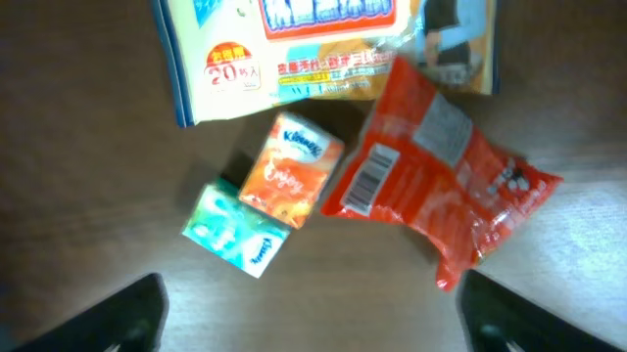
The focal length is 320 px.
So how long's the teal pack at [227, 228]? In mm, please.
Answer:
74 mm
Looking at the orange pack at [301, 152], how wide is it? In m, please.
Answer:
0.051 m
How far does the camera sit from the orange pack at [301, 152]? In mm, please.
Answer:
229 mm
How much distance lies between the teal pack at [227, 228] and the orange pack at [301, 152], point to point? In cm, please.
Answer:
8.6 cm
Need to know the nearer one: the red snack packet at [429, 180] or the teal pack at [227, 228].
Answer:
the red snack packet
